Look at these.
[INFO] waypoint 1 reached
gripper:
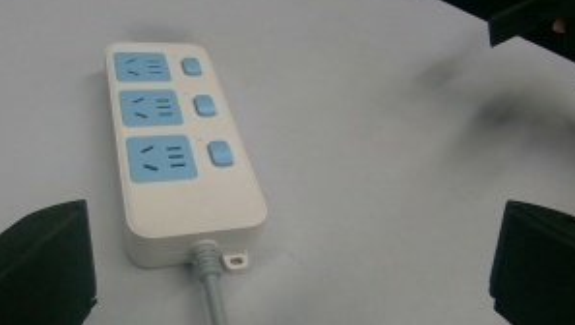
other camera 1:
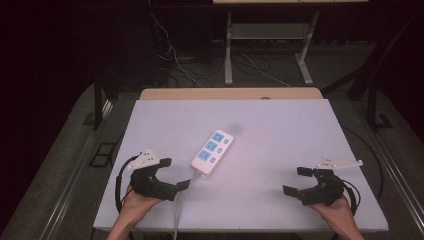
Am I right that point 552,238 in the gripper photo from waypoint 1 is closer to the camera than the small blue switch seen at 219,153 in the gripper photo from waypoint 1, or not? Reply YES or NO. YES
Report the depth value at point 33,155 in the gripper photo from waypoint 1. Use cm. 23.5 cm
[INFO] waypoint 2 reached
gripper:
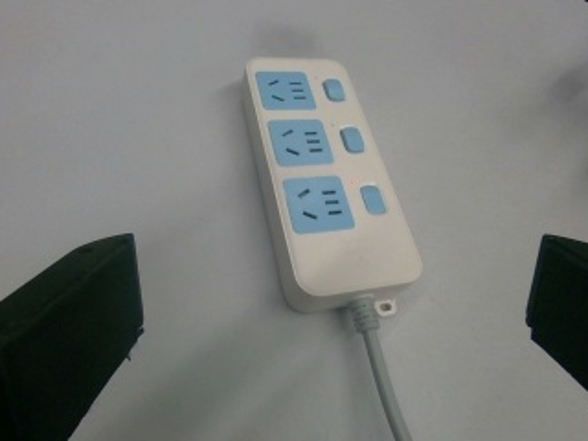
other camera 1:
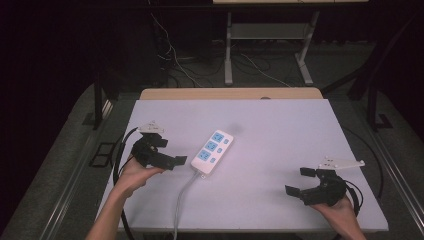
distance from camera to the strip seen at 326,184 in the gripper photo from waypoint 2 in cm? 22.2 cm
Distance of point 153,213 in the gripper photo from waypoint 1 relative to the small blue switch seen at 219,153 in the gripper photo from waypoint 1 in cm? 5.4 cm
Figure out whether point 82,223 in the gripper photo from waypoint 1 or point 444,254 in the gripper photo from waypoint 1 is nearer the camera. point 82,223 in the gripper photo from waypoint 1
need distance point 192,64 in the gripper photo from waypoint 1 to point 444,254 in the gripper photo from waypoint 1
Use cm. 20.5 cm
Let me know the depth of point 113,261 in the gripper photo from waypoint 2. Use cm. 7.9 cm
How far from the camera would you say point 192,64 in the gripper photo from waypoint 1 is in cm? 28.7 cm
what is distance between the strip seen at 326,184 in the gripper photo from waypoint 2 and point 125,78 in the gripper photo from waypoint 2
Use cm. 15.9 cm
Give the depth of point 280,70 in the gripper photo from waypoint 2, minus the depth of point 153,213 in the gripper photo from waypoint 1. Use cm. 6.6 cm
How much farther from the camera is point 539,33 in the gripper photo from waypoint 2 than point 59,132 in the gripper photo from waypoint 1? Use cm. 15.7 cm
